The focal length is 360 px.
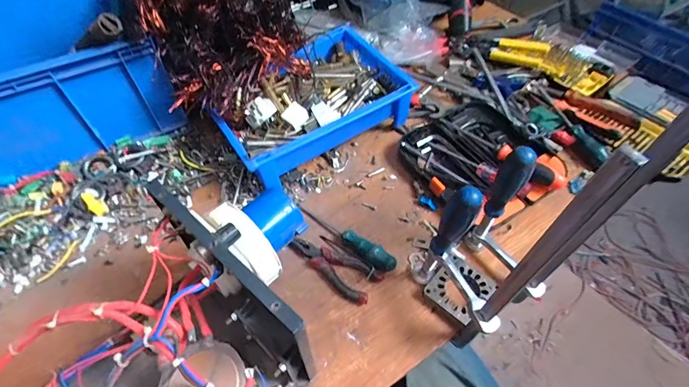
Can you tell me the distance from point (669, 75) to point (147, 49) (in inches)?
62.44

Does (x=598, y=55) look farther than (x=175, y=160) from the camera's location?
Yes

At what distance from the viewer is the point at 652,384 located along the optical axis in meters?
0.94

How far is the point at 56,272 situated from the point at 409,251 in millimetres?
500

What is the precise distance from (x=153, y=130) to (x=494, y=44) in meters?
0.70

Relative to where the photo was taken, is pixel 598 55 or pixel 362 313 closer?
pixel 362 313

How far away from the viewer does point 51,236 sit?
1.724ft

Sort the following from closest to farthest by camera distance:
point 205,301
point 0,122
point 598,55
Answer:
point 205,301 → point 0,122 → point 598,55

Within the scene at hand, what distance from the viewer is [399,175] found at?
59.6 centimetres

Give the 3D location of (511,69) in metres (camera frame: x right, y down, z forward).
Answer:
(0.338, -0.252, 0.726)

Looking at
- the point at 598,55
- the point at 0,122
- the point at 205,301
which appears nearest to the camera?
the point at 205,301

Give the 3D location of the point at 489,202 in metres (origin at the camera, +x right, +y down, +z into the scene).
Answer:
(0.178, 0.012, 0.438)

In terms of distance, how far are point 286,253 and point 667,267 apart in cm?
125.3

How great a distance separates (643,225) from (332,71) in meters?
1.28

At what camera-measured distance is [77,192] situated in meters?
0.56

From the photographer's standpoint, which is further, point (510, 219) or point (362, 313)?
point (510, 219)

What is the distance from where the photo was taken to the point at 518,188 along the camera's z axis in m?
0.40

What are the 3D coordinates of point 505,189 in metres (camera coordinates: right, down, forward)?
(0.186, -0.004, 0.413)

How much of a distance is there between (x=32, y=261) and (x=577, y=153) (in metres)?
0.85

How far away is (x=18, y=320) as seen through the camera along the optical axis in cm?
46.2

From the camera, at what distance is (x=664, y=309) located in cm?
105.0

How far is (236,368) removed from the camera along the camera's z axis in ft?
1.17

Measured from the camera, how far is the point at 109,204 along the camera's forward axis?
56.1cm
